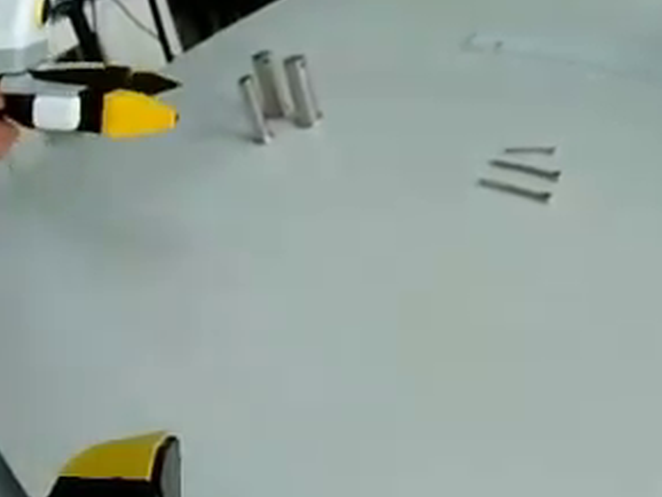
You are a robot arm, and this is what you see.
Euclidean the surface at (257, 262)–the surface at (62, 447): 7.0 inches
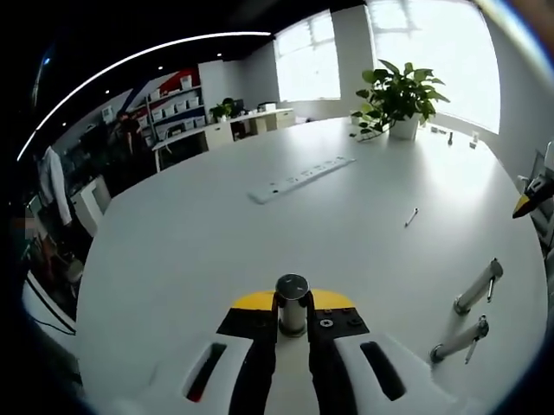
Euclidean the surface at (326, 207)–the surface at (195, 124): 204.4 inches
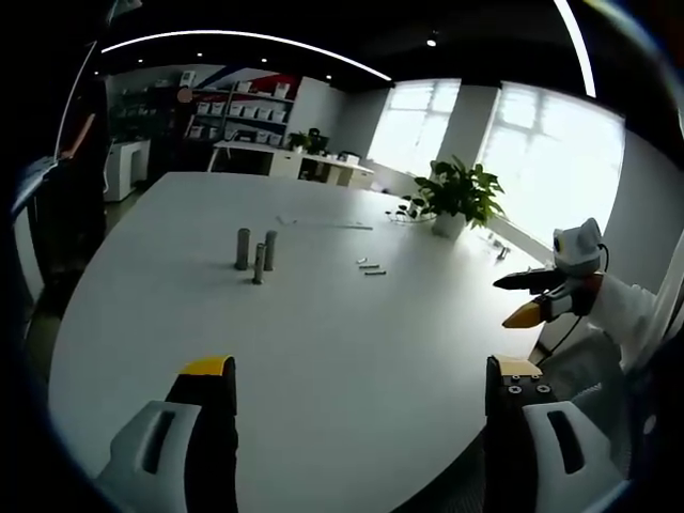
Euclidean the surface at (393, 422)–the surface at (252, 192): 30.2 inches
